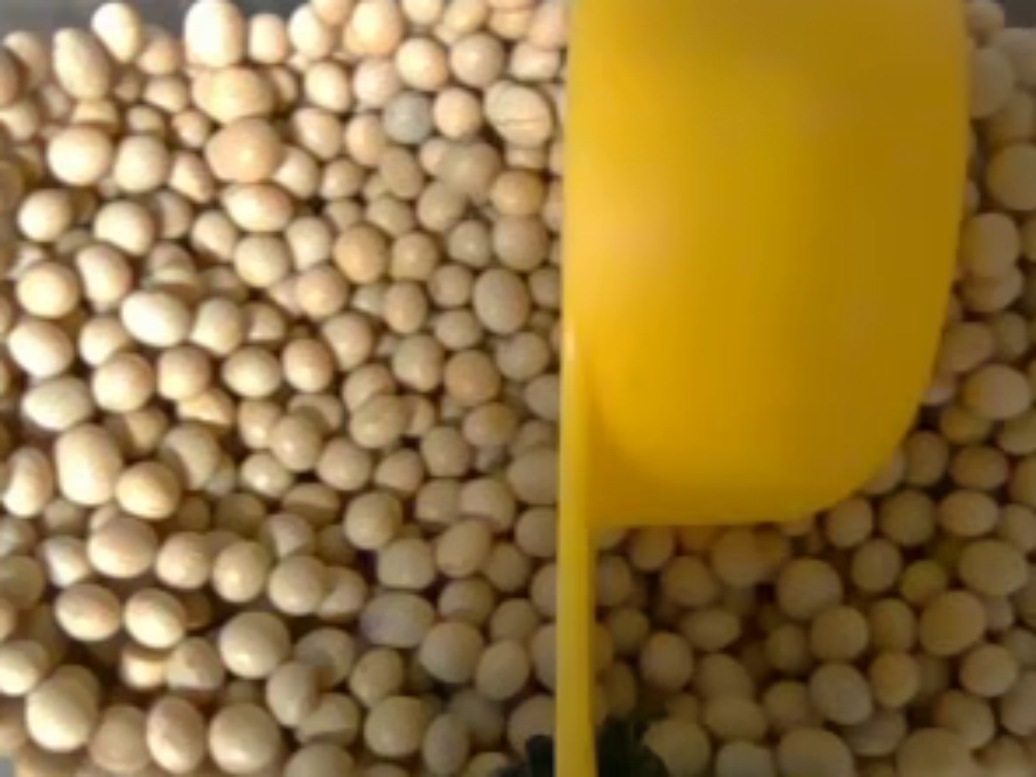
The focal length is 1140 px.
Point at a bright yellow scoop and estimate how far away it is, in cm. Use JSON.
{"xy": [771, 43], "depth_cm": 9.1}
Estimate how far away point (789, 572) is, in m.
0.128
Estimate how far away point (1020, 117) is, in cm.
12.8
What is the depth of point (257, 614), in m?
0.119
